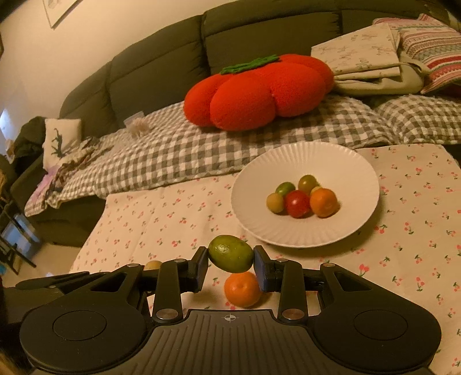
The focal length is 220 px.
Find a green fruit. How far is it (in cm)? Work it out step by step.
Position in the image: (231, 254)
Edges: (223, 270), (238, 238)
Apparent size = sqrt((238 - 223)^2 + (270 - 238)^2) = 35 px
True size ≈ 2.2 cm
Distance = focal length * true size / apparent size = 220 * 2.2 / 35 = 13.8 cm
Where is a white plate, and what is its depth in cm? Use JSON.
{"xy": [338, 168], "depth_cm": 30.3}
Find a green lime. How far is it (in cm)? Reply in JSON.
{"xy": [308, 181], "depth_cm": 30.1}
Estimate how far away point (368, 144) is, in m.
0.314
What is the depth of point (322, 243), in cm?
20.7
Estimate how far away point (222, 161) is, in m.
0.415
